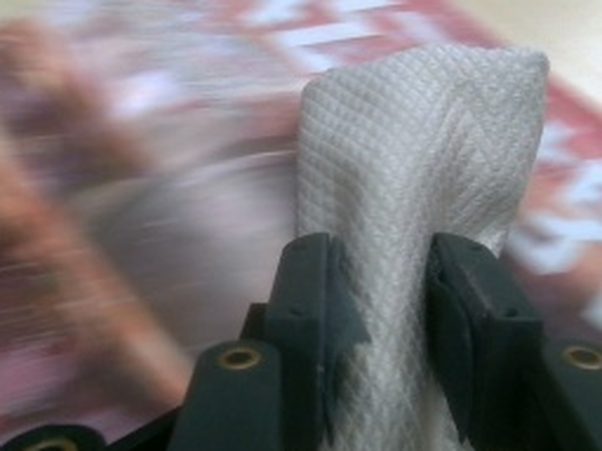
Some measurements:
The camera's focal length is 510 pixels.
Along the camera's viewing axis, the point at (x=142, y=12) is 15.2cm out.
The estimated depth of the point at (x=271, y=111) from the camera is 13.8cm.
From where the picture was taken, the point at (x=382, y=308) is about 8.8cm away.
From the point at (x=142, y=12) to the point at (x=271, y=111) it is 5.1cm.
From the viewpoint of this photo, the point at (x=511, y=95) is 10.9cm away.
